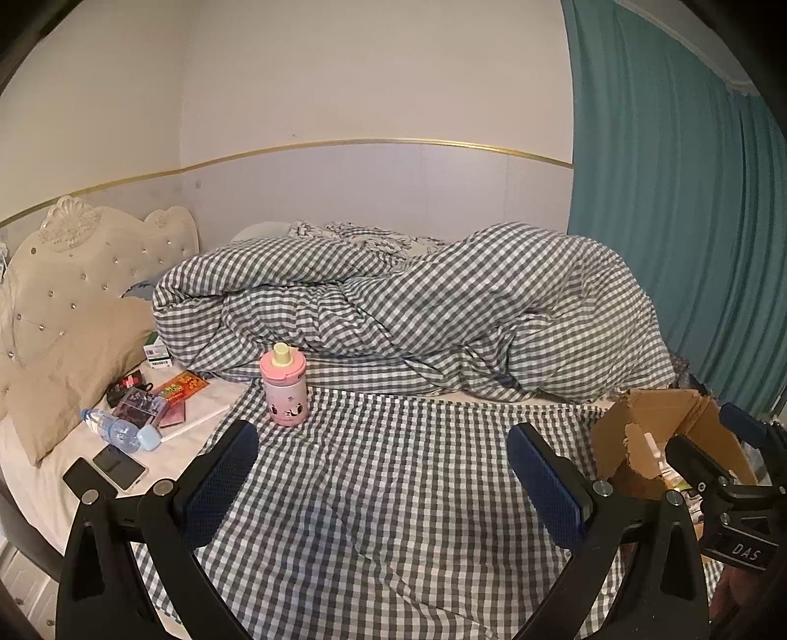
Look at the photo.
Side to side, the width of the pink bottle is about 7.8 centimetres.
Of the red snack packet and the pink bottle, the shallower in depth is the pink bottle.
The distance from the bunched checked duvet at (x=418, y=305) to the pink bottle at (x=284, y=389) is 28.1 centimetres.
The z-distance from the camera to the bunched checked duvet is 54.0 centimetres.
